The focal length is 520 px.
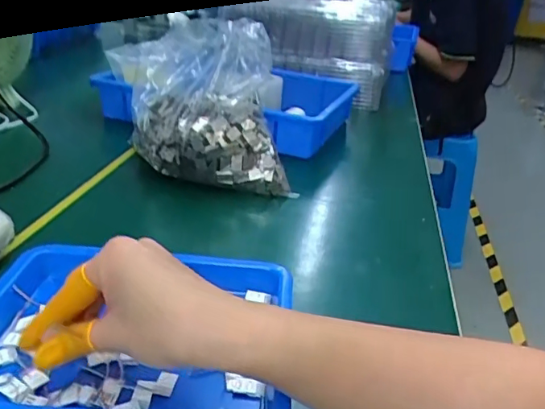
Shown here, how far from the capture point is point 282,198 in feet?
1.974

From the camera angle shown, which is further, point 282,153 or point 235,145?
point 282,153

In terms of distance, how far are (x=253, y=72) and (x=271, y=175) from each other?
0.143 metres

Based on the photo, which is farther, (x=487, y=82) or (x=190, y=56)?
(x=487, y=82)

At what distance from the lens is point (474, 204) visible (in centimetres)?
234.4

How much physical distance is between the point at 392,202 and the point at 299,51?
431 millimetres

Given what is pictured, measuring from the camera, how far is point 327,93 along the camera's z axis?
88.2 centimetres

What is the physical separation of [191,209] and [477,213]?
1.952 m

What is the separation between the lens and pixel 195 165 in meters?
0.576

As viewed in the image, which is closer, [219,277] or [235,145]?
[219,277]

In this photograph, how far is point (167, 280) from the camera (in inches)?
11.15

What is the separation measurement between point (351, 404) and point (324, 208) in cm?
32.0

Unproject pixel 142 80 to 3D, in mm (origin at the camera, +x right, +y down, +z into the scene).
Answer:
(-165, -156, 659)

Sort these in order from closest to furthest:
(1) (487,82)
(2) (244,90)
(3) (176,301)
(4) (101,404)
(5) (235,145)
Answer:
(3) (176,301), (4) (101,404), (5) (235,145), (2) (244,90), (1) (487,82)

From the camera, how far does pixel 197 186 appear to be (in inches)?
23.57

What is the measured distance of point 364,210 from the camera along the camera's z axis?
594mm

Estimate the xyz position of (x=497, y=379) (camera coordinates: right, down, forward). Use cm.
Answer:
(12.3, 9.6, 28.4)

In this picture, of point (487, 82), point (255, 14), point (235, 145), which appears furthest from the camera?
point (487, 82)

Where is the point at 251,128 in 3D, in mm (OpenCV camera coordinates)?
(-24, -87, 593)

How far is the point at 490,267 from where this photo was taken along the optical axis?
77.58 inches

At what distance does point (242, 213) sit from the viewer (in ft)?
1.995

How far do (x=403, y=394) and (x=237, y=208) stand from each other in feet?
1.166
